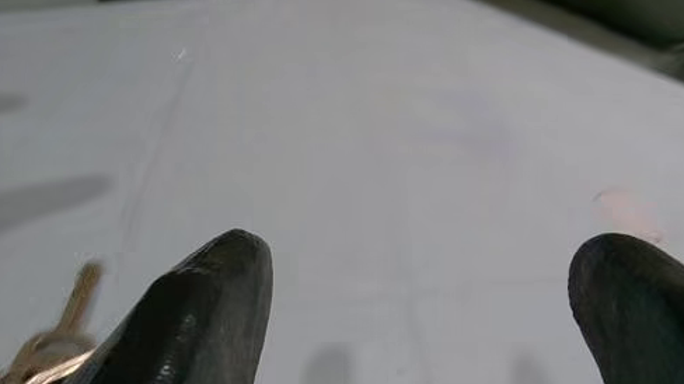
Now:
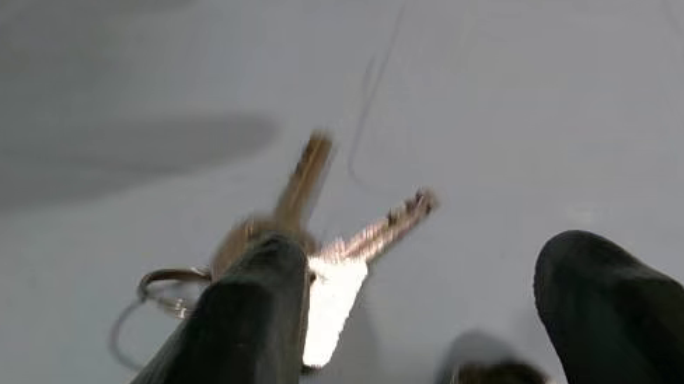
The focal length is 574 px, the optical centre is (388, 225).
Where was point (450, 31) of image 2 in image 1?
[182, 163]
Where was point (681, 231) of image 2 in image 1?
[342, 277]
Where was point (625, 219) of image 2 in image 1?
[306, 275]
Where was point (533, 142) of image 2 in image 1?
hidden
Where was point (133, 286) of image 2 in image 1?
out of view
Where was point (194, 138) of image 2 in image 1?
out of view
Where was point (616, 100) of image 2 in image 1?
[303, 197]
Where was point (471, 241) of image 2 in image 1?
hidden
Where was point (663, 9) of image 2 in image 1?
[341, 127]
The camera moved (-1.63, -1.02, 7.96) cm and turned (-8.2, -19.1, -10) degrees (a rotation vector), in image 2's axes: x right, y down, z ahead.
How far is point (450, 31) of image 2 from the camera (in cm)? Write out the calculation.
Match in image 1: (182, 163)
Lens distortion: small
With the camera's turn undone = (182, 163) rotated by (8.2, 19.1, 10) degrees = (398, 66)
Disparity in x = 398 − 450 = -52 px
Pixels from centre = 398 − 388 = 10 px
Depth = (focal length × move right − pixels from centre × move ahead) ÷ disparity = (574 × (-1.63) − 10 × 7.96) ÷ (-52) = (-935.62 − 79.6) ÷ (-52) = -1015.22 ÷ (-52) = 19.5 cm
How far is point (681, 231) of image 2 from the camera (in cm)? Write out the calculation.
Match in image 1: (342, 277)
Lens distortion: small
With the camera's turn undone = (342, 277) rotated by (8.2, 19.1, 10) degrees = (535, 203)
Disparity in x = 535 − 681 = -146 px
Pixels from centre = 535 − 388 = 147 px
Depth = (focal length × move right − pixels from centre × move ahead) ÷ disparity = (574 × (-1.63) − 147 × 7.96) ÷ (-146) = (-935.62 − 1170.12) ÷ (-146) = -2105.74 ÷ (-146) = 14.4 cm
